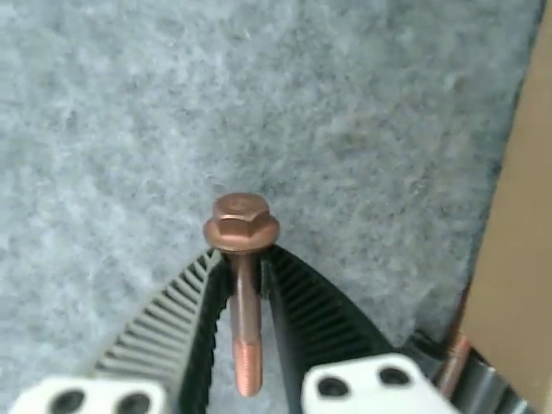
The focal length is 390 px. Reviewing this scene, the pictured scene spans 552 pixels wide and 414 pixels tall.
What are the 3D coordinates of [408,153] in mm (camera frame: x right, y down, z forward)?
(47, -17, 132)

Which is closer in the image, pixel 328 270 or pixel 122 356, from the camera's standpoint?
pixel 122 356

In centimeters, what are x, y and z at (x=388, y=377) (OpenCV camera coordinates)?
(2.3, 3.4, 7.7)

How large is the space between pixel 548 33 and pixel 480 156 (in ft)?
0.133

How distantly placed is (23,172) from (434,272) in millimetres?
147

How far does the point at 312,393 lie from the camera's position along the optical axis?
0.231 ft

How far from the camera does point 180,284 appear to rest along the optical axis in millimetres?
104

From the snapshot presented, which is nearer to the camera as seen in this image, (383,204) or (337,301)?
(337,301)

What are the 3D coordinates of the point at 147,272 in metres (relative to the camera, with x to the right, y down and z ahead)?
(-0.044, 0.024, 0.142)

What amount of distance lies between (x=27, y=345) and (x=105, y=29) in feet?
0.388

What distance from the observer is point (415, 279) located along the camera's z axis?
147mm

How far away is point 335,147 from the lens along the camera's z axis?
0.131 meters

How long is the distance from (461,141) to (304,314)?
81 mm

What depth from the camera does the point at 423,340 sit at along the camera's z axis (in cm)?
14.5

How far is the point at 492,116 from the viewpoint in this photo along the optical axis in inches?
5.07

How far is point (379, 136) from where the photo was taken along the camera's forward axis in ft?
0.426

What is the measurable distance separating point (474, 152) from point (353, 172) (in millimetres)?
41

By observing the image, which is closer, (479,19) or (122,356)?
(122,356)

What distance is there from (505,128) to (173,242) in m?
0.119

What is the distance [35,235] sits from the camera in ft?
0.441

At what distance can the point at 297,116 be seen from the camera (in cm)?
12.7
